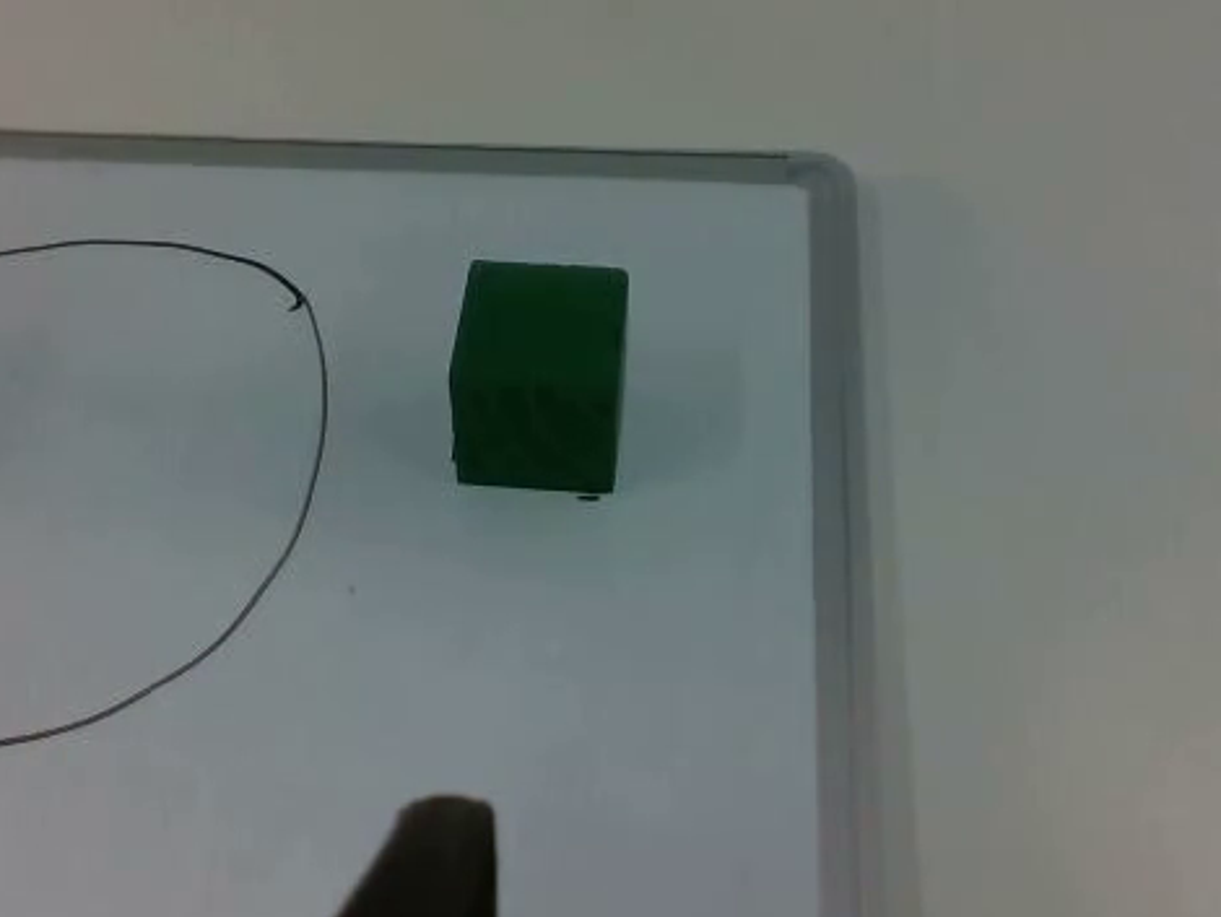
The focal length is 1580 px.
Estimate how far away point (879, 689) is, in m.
0.438
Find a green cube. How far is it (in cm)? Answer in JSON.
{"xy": [541, 331], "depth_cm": 46.0}
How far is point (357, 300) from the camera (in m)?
0.545
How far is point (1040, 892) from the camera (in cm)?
39.8
